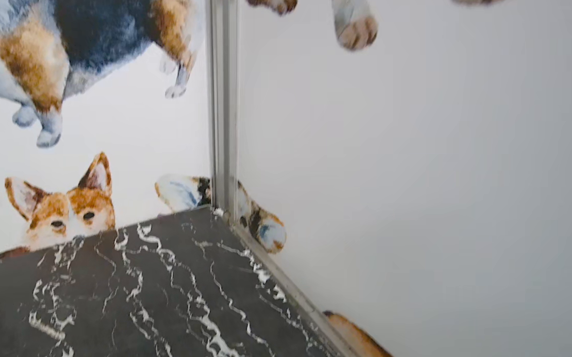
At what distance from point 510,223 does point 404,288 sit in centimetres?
10.4

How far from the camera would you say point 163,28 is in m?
0.45

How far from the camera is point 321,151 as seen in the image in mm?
401

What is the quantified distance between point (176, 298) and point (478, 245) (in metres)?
0.29

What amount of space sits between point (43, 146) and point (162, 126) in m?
0.17

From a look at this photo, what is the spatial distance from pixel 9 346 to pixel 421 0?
46.3 centimetres

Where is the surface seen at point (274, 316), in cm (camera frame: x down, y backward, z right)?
(14.0, -37.4, -1.4)

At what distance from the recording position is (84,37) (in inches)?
15.65

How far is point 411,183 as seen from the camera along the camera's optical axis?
322 millimetres

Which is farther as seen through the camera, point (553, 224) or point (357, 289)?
point (357, 289)

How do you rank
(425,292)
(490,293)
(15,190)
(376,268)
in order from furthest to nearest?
(15,190), (376,268), (425,292), (490,293)

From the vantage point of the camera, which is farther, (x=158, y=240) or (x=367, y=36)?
(x=158, y=240)

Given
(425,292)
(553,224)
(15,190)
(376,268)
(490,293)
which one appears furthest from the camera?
(15,190)

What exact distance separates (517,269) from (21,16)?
509 mm

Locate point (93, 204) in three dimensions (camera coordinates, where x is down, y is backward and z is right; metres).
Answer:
(0.034, -0.471, -0.290)

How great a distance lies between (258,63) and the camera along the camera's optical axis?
18.12 inches

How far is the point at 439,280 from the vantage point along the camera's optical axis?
315 millimetres

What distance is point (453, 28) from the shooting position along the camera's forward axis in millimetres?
278

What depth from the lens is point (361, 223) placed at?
37.1 centimetres

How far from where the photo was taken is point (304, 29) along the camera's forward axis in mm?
386

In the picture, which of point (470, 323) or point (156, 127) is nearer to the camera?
point (470, 323)

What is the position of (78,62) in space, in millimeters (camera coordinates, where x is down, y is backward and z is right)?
(-138, -401, -259)

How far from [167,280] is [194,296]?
45 millimetres
